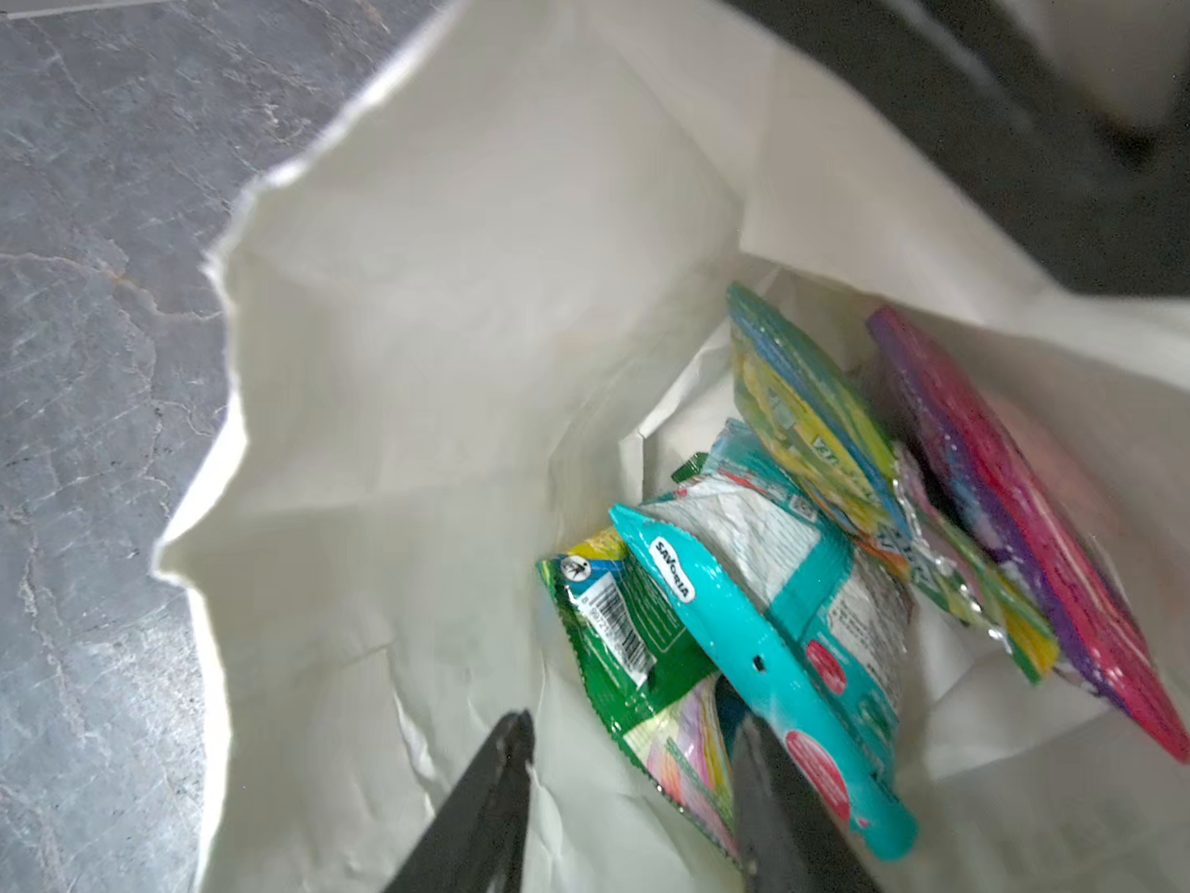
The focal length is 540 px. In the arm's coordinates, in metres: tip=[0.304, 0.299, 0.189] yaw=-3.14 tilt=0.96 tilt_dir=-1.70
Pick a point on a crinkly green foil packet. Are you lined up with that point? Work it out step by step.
Crinkly green foil packet: at (623, 623)
Where the gripper would land if it went straight down: (565, 736)
Offset right in the image: about 0.011 m
Offset up in the image: about 0.034 m
Image right, in the arm's axes = (cos(yaw), sin(yaw)) = (cos(-3.14), sin(-3.14)) = (-1.000, -0.002)
Image up, in the arm's axes = (-sin(yaw), cos(yaw)) = (0.002, -1.000)
Move = offset right * image right + offset up * image up = 0.011 * (-1.000, -0.002) + 0.034 * (0.002, -1.000) = (-0.011, -0.034) m
Target = tip + move = (0.304, 0.299) + (-0.011, -0.034) = (0.293, 0.265) m
Distance to move = sqrt((-0.011)^2 + (-0.034)^2) = 0.036 m
Lined up (within 0.02 m)? 0.036 >= 0.02, so no
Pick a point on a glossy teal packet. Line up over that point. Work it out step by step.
Glossy teal packet: at (764, 656)
Where the gripper would land if it went straight down: (565, 736)
Offset right in the image: about 0.056 m
Offset up in the image: about 0.023 m
Image right, in the arm's axes = (cos(yaw), sin(yaw)) = (cos(-3.14), sin(-3.14)) = (-1.000, -0.002)
Image up, in the arm's axes = (-sin(yaw), cos(yaw)) = (0.002, -1.000)
Move = offset right * image right + offset up * image up = 0.056 * (-1.000, -0.002) + 0.023 * (0.002, -1.000) = (-0.056, -0.023) m
Target = tip + move = (0.304, 0.299) + (-0.056, -0.023) = (0.248, 0.276) m
Distance to move = sqrt((-0.056)^2 + (-0.023)^2) = 0.061 m
Lined up before moving (within 0.02 m)? 0.061 >= 0.02, so no
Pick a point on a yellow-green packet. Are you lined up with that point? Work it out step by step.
Yellow-green packet: at (807, 413)
Where the gripper would land if it went straight down: (565, 736)
Offset right in the image: about 0.055 m
Offset up in the image: about 0.082 m
Image right, in the arm's axes = (cos(yaw), sin(yaw)) = (cos(-3.14), sin(-3.14)) = (-1.000, -0.002)
Image up, in the arm's axes = (-sin(yaw), cos(yaw)) = (0.002, -1.000)
Move = offset right * image right + offset up * image up = 0.055 * (-1.000, -0.002) + 0.082 * (0.002, -1.000) = (-0.055, -0.082) m
Target = tip + move = (0.304, 0.299) + (-0.055, -0.082) = (0.249, 0.217) m
Distance to move = sqrt((-0.055)^2 + (-0.082)^2) = 0.099 m
Lined up (within 0.02 m)? 0.099 >= 0.02, so no
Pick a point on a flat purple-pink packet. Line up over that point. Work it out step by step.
Flat purple-pink packet: at (1016, 514)
Where the gripper would land if it went straight down: (565, 736)
Offset right in the image: about 0.099 m
Offset up in the image: about 0.049 m
Image right, in the arm's axes = (cos(yaw), sin(yaw)) = (cos(-3.14), sin(-3.14)) = (-1.000, -0.002)
Image up, in the arm's axes = (-sin(yaw), cos(yaw)) = (0.002, -1.000)
Move = offset right * image right + offset up * image up = 0.099 * (-1.000, -0.002) + 0.049 * (0.002, -1.000) = (-0.099, -0.049) m
Target = tip + move = (0.304, 0.299) + (-0.099, -0.049) = (0.205, 0.250) m
Distance to move = sqrt((-0.099)^2 + (-0.049)^2) = 0.110 m
Lined up before moving (within 0.02 m)? 0.110 >= 0.02, so no
